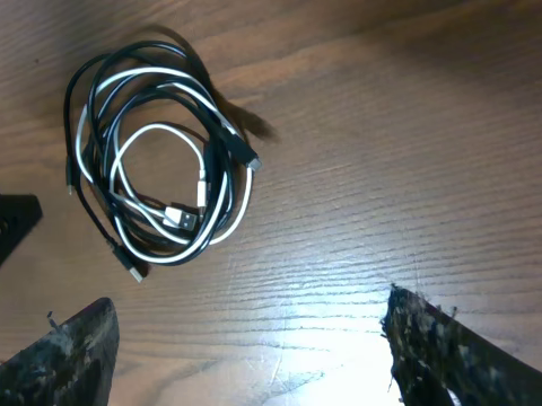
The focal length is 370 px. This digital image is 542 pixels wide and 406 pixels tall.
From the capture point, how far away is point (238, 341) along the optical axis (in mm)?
273

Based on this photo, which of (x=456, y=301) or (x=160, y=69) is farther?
(x=160, y=69)

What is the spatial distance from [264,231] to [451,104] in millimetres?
137

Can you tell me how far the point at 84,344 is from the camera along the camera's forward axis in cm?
7.4

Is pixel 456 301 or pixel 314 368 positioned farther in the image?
pixel 314 368

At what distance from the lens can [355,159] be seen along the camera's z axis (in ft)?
0.761

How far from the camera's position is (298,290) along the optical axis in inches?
10.00

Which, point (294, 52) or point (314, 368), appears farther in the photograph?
point (314, 368)

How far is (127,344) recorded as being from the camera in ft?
1.005

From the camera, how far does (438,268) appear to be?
0.226 m

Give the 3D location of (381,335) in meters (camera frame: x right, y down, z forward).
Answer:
(0.070, 0.085, 0.242)

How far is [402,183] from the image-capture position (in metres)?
0.226

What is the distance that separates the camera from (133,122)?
27.6cm

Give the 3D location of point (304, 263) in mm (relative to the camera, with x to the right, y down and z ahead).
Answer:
(22, 41, 250)

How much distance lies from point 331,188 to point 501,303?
116 millimetres

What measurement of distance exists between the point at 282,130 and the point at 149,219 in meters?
0.121
